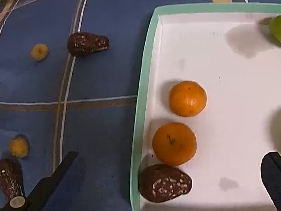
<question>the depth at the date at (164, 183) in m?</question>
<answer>0.179</answer>
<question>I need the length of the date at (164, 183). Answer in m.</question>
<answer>0.046</answer>
